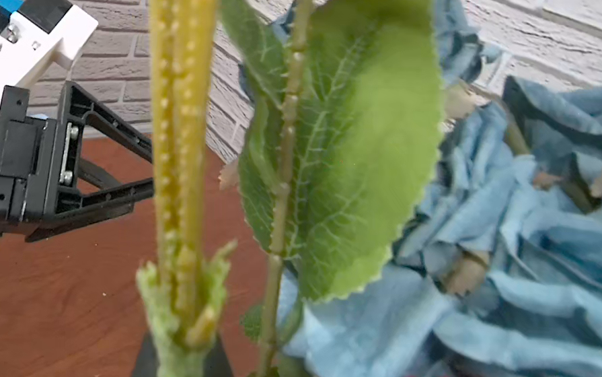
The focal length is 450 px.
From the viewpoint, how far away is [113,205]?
0.22 metres

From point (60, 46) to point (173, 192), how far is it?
0.25 metres

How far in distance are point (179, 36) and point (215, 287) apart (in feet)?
0.12

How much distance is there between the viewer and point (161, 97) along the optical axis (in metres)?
0.05

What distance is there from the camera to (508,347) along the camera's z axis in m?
0.11

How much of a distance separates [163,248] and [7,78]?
0.24 metres

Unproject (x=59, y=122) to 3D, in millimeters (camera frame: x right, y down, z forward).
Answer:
(-115, -28, 196)

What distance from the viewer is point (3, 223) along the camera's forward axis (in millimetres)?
195

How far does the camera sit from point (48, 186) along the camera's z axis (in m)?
0.19

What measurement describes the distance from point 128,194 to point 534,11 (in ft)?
1.61

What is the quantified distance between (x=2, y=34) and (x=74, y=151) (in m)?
0.10

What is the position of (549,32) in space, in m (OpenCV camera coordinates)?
(0.251, -0.158, 0.536)

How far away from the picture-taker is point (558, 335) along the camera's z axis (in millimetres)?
113

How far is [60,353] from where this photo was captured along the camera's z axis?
0.42 metres

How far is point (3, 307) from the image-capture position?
0.42 meters

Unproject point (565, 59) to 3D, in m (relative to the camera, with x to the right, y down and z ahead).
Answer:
(0.261, -0.130, 0.535)

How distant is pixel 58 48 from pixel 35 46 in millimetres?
14

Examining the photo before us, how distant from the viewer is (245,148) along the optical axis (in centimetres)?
11.5
